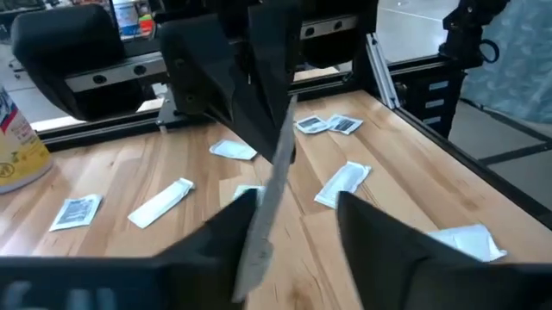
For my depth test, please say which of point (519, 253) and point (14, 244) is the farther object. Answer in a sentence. That would be point (14, 244).
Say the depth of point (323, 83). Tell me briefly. Estimated at 63.7 centimeters.
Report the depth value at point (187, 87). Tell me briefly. Maybe 15.0 centimeters.
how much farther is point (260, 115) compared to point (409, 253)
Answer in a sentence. That's about 6.2 centimeters.
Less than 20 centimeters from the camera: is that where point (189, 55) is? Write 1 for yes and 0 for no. 1
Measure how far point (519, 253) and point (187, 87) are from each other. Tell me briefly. About 31.3 centimeters, straight-line.
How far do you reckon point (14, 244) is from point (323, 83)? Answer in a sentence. It comes to 59.0 centimeters.
